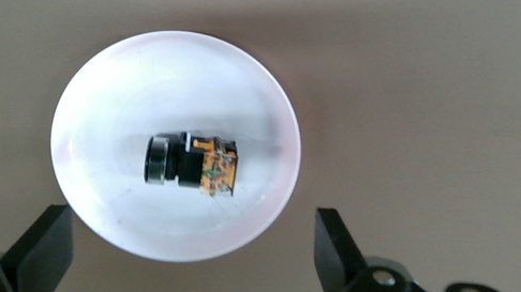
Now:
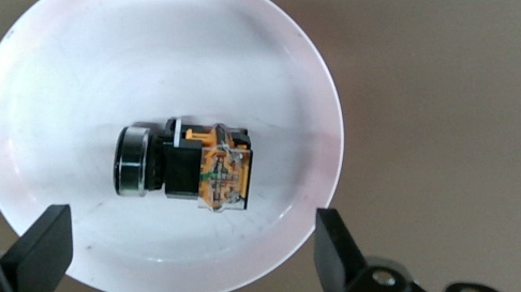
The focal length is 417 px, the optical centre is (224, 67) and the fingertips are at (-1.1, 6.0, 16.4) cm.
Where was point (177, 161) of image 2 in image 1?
[187, 161]
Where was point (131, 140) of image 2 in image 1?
[156, 146]
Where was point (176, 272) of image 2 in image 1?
[181, 240]
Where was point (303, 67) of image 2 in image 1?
[274, 101]
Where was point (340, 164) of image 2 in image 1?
[298, 168]
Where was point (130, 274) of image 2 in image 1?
[149, 241]
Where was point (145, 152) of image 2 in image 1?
[166, 154]
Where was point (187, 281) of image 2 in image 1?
[188, 247]
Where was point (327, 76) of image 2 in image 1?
[289, 108]
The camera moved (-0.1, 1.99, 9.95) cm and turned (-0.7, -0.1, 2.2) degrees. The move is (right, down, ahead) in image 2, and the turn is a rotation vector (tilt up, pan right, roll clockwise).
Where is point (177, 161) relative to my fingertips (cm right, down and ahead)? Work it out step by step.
Match in image 1: (187, 161)
Lens distortion: small
With the camera's turn undone = (187, 161) rotated by (0.7, 0.1, -2.2) degrees = (191, 157)
Disparity in x = 191 - 177 = 14 px
Pixels from centre = 191 - 224 = -33 px
Depth = (focal length * move right - pixels from centre * move ahead) / disparity = (417 * (-0.1) - (-33) * 9.95) / 14 = (-41.7 - (-328.35)) / 14 = 286.65 / 14 = 20.5 cm
Right of the camera = (x - centre x) * depth / focal length = (177 - 224) * 20.5 / 417 = -2.3 cm
Down from the camera = (y - centre y) * depth / focal length = (161 - 67) * 20.5 / 417 = 4.6 cm
Offset = (right, down, depth) - fingertips = (-2.3, 4.6, 20.5) - (-1.1, 6.0, 16.4) = (-1.2, -1.4, 4.1) cm
Would the fingertips close on that exact spot? no
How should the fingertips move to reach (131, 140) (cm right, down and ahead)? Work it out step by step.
Match in image 1: (156, 146)
Lens distortion: small
With the camera's turn undone = (156, 146) rotated by (0.7, 0.1, -2.2) degrees = (160, 143)
Disparity in x = 160 - 131 = 29 px
Pixels from centre = 160 - 224 = -64 px
Depth = (focal length * move right - pixels from centre * move ahead) / disparity = (417 * (-0.1) - (-64) * 9.95) / 29 = (-41.7 - (-636.8)) / 29 = 595.1 / 29 = 20.5 cm
Right of the camera = (x - centre x) * depth / focal length = (131 - 224) * 20.5 / 417 = -4.6 cm
Down from the camera = (y - centre y) * depth / focal length = (140 - 67) * 20.5 / 417 = 3.6 cm
Offset = (right, down, depth) - fingertips = (-4.6, 3.6, 20.5) - (-1.1, 6.0, 16.4) = (-3.5, -2.4, 4.1) cm
Would the fingertips close on that exact spot? no
